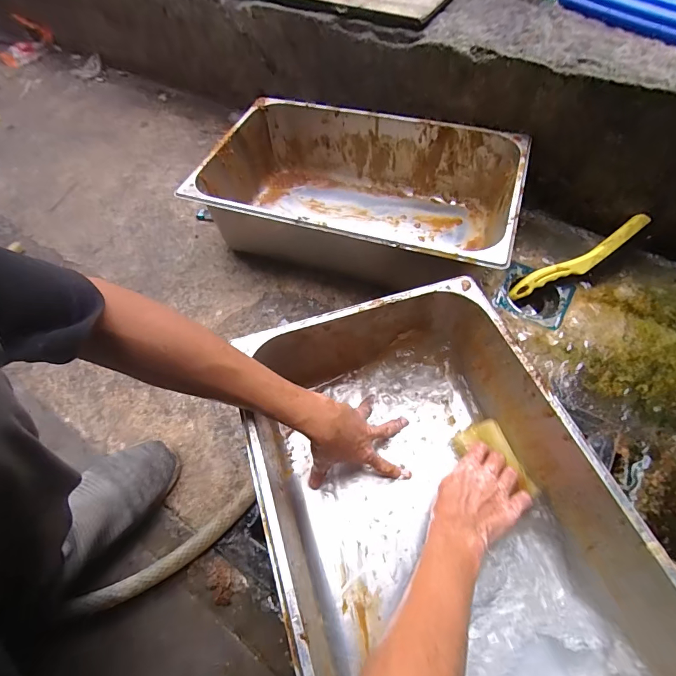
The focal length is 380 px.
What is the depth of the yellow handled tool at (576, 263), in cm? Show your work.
Edge pixels: (509, 297), (651, 219)
Actual size across the line of sight ≈ 27.3 cm
Apparent size = √((651 − 509)² + (297 − 219)²) = 162 px
Distance = focal length × actual size ÷ apparent size = 380 × 27.3 ÷ 162 = 64.0 cm
